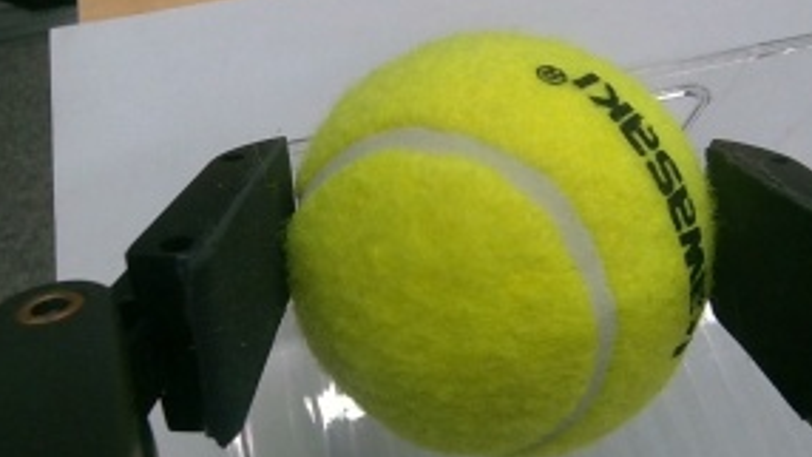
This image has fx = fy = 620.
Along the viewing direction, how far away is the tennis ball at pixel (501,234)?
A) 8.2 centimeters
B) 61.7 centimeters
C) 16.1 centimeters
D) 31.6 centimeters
A)
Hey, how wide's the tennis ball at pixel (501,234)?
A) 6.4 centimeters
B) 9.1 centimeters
A)
